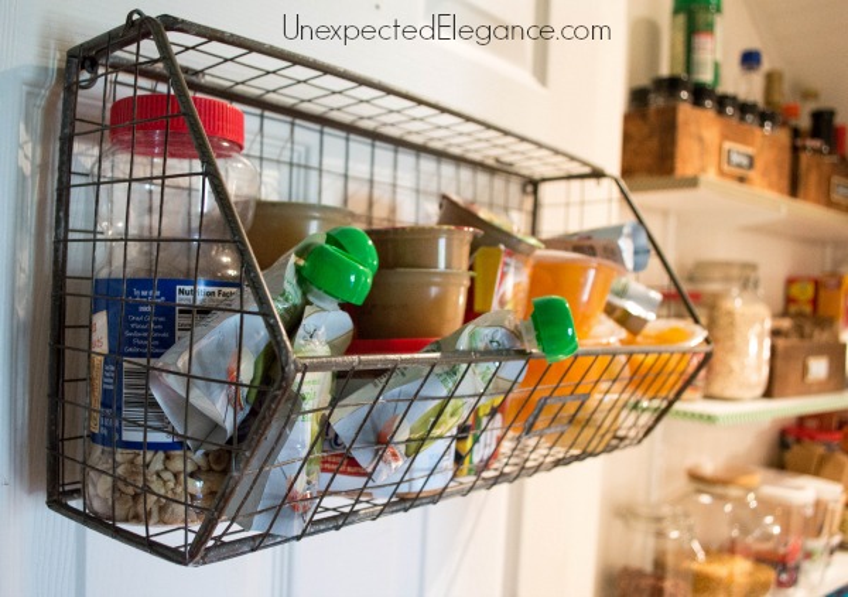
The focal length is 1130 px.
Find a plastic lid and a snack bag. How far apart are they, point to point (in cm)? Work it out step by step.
Plastic lid: at (170, 106), depth: about 63.3 cm
Snack bag: at (445, 388), depth: about 67.8 cm
Gap across the image: about 22.3 cm
Depth gap = 67.8 - 63.3 = 4.5 cm
Distance = sqrt(gap across the image^2 + depth gap^2) = sqrt(22.3^2 + 4.5^2) = 22.7 cm
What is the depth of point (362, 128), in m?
0.878
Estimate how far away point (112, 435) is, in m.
0.634
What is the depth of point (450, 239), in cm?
74.2
